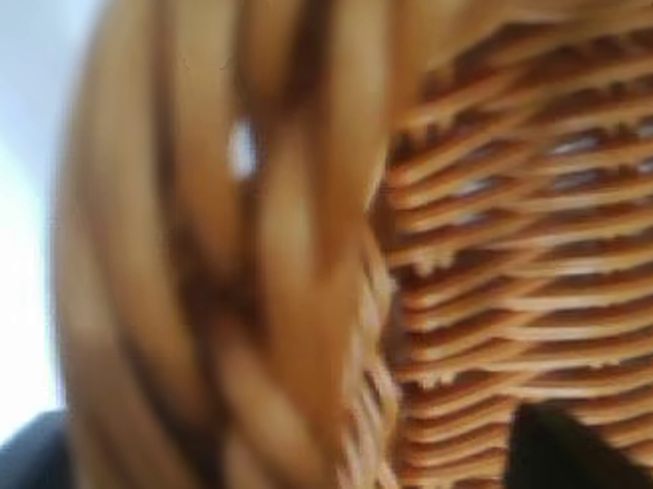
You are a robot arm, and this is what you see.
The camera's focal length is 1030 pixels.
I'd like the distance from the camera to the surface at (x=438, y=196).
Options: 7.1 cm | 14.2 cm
14.2 cm
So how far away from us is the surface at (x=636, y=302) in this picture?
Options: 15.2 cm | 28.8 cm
15.2 cm
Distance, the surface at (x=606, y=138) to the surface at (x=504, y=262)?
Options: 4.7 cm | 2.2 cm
2.2 cm
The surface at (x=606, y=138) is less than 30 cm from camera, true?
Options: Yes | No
Yes
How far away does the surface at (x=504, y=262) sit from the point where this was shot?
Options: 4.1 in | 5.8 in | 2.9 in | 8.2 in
5.8 in
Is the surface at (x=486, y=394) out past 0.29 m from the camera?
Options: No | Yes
No
